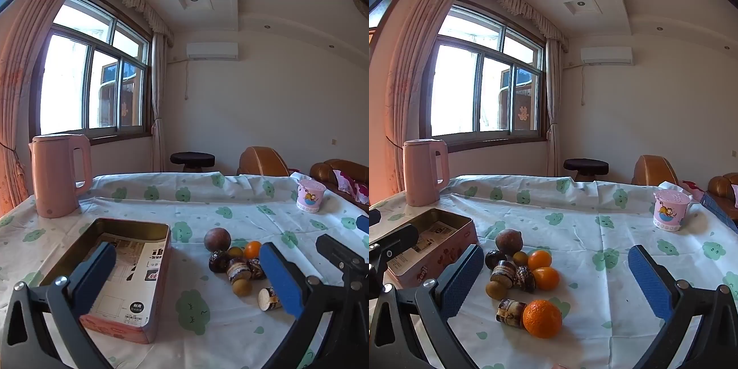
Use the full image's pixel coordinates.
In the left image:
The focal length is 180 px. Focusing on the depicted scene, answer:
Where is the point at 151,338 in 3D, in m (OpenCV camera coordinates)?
(-0.036, 0.163, 0.129)

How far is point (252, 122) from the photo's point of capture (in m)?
2.317

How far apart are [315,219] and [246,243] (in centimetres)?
27.2

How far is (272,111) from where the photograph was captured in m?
2.184

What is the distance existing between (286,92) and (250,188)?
8.046 ft

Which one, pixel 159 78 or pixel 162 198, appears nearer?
pixel 162 198

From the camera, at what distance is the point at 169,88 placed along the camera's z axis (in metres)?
2.447

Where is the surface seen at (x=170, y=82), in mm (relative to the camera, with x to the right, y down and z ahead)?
(-223, -1634, 2419)

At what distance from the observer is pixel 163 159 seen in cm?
253.0

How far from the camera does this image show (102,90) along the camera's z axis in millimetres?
1472

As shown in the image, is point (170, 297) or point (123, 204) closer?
point (170, 297)

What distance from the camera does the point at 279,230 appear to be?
35.0cm

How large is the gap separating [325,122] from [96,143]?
3147mm

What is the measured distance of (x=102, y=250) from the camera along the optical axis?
0.093 m

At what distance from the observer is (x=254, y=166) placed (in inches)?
60.16

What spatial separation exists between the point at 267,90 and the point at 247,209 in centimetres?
245.2

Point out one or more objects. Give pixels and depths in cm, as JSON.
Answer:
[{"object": "open tin", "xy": [124, 272], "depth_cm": 23.4}]

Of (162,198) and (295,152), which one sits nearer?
(162,198)
